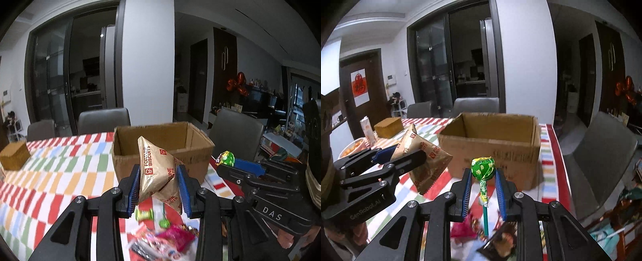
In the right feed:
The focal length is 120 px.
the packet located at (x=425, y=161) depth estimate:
135mm
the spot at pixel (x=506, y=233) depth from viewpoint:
177mm
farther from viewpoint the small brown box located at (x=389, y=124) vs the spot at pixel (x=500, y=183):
The small brown box located at (x=389, y=124)
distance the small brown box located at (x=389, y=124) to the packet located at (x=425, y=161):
743mm
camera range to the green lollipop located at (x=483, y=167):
111mm
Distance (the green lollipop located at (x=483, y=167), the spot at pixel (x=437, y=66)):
1938mm
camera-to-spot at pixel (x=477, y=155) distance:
264mm
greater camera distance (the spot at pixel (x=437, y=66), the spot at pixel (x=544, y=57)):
The spot at pixel (x=437, y=66)
